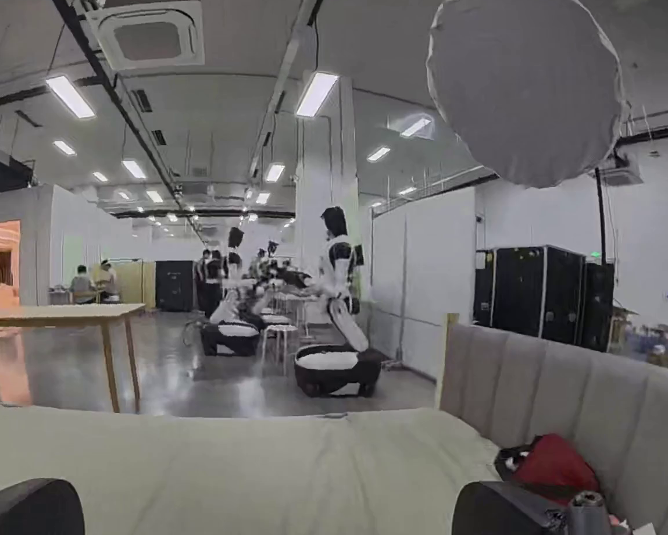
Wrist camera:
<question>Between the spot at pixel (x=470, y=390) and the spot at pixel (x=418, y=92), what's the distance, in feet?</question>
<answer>23.6 ft</answer>
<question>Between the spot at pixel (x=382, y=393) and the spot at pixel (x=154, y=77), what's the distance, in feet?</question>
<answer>22.8 ft</answer>
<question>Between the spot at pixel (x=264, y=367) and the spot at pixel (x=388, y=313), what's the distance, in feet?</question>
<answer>5.1 ft</answer>
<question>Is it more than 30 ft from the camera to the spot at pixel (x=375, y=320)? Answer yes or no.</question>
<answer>no</answer>
